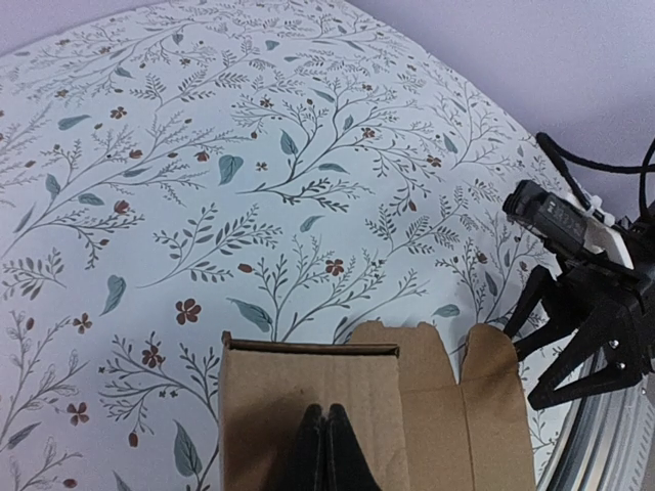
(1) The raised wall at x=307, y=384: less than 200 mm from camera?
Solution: yes
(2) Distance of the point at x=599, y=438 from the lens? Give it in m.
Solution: ~0.226 m
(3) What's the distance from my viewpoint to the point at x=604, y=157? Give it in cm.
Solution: ~44.9 cm
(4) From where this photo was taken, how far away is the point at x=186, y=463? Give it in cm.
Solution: ~15.3 cm
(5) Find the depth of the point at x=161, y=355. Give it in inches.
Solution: ~7.1 in
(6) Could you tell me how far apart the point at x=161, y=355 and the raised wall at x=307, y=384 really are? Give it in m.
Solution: ~0.121 m
